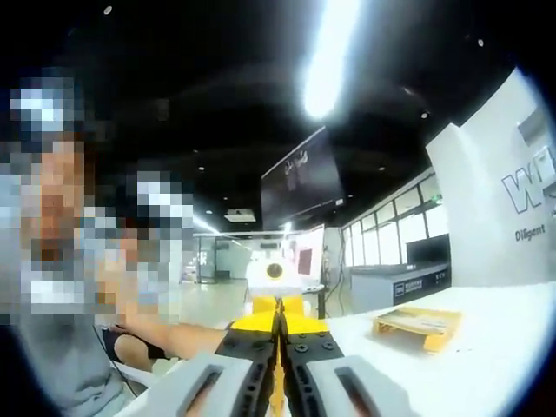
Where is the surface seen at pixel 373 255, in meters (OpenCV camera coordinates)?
(2.827, 0.892, 4.970)

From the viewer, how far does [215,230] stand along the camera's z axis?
5123mm

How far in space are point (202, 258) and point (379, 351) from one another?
5200 mm

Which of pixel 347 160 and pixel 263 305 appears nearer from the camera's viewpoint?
pixel 263 305

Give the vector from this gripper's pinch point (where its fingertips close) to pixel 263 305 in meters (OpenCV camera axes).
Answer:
(-0.026, 0.016, 0.026)

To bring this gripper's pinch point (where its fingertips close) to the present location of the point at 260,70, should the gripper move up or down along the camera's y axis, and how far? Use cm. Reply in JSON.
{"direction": "up", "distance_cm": 163.3}

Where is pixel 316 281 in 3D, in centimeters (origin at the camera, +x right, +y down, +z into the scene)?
(14.2, 21.5, 67.9)

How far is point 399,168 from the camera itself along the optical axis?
2.94 meters

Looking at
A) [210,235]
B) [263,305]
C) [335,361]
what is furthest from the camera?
[210,235]

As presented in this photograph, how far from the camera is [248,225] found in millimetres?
5220

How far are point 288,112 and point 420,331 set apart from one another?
237.5cm

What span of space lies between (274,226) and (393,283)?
171.2cm

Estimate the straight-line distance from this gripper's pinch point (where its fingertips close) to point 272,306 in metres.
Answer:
0.03

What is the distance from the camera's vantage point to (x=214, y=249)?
4987mm

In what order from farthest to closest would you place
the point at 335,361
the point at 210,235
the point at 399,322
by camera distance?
the point at 210,235, the point at 399,322, the point at 335,361

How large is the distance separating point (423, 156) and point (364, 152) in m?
1.27

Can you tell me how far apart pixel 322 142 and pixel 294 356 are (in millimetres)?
756

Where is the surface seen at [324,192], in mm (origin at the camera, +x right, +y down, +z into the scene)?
(169, -128, 674)

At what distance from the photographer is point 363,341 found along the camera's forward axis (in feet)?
1.25

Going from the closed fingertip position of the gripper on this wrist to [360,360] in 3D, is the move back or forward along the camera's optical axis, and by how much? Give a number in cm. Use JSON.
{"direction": "back", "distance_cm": 7.6}

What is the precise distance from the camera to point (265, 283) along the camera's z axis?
0.843 feet

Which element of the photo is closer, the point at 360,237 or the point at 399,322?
the point at 399,322

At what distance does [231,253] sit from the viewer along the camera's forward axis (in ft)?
16.58

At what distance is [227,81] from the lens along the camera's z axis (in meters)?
1.45

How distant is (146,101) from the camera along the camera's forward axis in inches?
54.93

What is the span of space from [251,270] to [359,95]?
2260 millimetres

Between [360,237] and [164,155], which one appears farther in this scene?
[360,237]
